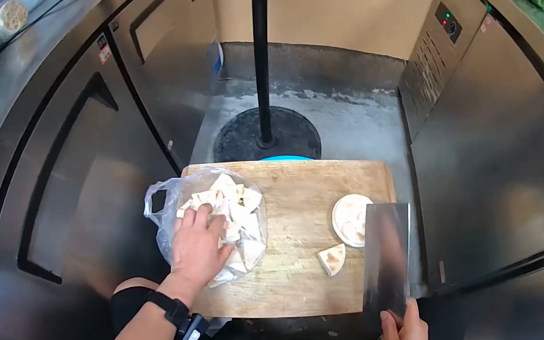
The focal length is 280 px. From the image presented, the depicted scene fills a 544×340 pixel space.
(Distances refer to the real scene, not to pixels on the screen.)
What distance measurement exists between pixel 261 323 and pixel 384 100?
1136mm

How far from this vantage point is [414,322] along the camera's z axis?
0.935 feet

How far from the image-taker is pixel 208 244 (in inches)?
16.01

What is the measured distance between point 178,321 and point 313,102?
3.553 ft

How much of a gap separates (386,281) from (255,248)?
9.70 inches

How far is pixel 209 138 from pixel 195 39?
1.409ft

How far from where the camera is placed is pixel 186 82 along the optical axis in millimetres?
799

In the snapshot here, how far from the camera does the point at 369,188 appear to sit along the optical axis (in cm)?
59.0

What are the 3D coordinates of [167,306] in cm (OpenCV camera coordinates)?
(-15.0, 17.4, 31.9)

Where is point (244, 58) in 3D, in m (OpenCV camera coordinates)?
(-0.139, -0.506, 1.177)

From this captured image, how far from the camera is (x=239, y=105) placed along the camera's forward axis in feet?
4.055

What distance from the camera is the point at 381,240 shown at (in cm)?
40.7

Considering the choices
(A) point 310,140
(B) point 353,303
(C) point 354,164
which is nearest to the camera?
(B) point 353,303

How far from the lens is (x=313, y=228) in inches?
21.48

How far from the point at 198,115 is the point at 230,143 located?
205 millimetres

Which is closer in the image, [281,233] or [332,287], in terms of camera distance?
[332,287]

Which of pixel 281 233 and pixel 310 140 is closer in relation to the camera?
pixel 281 233

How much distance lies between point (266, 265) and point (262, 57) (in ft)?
1.750

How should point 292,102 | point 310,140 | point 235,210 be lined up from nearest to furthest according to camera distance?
point 235,210, point 310,140, point 292,102

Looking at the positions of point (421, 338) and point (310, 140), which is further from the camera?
point (310, 140)

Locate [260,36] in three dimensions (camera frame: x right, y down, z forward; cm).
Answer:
(-4.3, -34.5, 65.5)

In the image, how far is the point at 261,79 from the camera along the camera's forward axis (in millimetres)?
781

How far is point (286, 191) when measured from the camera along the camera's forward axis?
1.938 feet
